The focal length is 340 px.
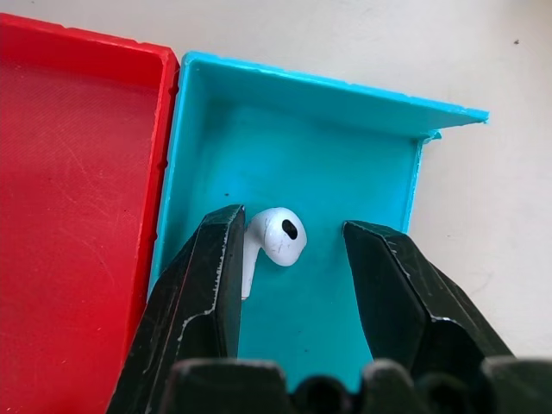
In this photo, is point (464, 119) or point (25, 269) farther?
point (25, 269)

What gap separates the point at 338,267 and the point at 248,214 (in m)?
0.033

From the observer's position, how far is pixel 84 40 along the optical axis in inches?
2.94

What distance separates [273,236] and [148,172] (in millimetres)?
37

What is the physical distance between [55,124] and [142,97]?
27 mm

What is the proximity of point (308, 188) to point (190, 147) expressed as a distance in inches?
1.51

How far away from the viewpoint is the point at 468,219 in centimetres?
11.5

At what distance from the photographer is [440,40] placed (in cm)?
11.2

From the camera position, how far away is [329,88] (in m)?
0.078

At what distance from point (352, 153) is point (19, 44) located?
9.4 cm

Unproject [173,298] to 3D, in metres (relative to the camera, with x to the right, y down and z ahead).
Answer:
(-0.018, 0.017, 0.064)

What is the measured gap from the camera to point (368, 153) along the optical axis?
0.108 m

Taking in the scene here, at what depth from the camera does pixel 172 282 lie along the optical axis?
0.069 meters

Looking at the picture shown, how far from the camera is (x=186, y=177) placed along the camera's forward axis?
92mm

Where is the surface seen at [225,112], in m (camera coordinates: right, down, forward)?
(-0.014, -0.028, 0.103)

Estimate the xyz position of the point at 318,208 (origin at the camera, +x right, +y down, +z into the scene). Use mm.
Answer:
(15, 1, 108)

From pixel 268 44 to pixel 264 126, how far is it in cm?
2.6

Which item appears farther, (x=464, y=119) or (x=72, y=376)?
(x=72, y=376)

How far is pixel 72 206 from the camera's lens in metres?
0.102

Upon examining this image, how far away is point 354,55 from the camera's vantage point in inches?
4.29

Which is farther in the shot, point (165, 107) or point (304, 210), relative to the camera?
point (304, 210)
